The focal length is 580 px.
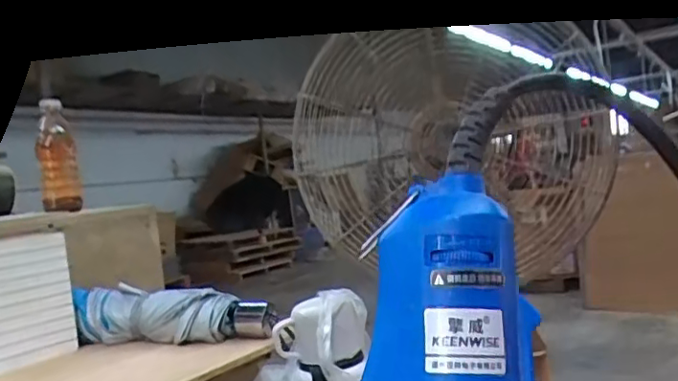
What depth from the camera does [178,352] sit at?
2.145 feet

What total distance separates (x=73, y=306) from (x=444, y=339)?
26.39 inches

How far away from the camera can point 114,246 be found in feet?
2.859

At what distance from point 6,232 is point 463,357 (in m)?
0.786

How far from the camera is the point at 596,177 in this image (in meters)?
0.937

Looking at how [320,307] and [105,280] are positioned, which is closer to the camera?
[320,307]

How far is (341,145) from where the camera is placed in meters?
1.120

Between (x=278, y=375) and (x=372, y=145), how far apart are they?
559 mm

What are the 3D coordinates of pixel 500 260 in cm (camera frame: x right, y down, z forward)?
(4.7, 2.0, 16.7)

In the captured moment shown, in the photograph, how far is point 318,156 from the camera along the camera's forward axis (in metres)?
1.193

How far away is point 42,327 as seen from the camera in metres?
0.684

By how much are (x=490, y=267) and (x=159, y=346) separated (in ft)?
1.944

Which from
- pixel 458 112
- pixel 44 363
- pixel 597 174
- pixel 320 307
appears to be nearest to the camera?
pixel 320 307

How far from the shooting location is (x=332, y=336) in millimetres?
512

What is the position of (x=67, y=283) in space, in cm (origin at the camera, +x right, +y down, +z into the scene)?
(-33.1, 11.4, 70.6)

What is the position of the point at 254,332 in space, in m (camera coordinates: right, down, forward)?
(-0.096, 0.161, 0.658)

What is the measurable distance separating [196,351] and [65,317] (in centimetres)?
18.8

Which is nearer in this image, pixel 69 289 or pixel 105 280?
pixel 69 289

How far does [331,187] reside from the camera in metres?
1.012

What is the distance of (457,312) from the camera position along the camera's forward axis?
0.160 metres

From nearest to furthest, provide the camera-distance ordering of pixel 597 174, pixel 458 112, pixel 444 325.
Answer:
pixel 444 325 → pixel 597 174 → pixel 458 112

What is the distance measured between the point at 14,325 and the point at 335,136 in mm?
636

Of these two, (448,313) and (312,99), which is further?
(312,99)
